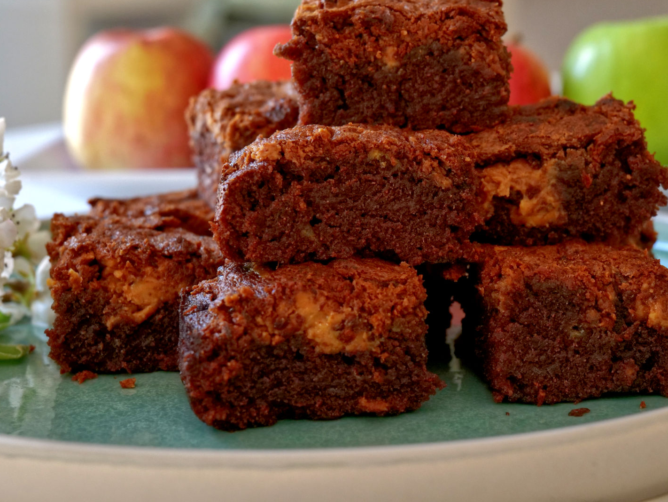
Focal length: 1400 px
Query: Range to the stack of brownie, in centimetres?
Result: around 33.4 centimetres
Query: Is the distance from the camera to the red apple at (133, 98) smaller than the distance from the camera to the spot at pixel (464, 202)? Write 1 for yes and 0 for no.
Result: 0
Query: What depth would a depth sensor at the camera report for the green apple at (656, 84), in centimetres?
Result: around 53.9 centimetres
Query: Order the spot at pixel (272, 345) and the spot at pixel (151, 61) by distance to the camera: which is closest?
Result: the spot at pixel (272, 345)
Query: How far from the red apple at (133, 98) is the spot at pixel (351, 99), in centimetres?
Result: around 23.3 centimetres
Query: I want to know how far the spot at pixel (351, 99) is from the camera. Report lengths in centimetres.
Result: around 35.4 centimetres
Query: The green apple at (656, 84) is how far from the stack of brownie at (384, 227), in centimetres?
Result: around 23.4 centimetres
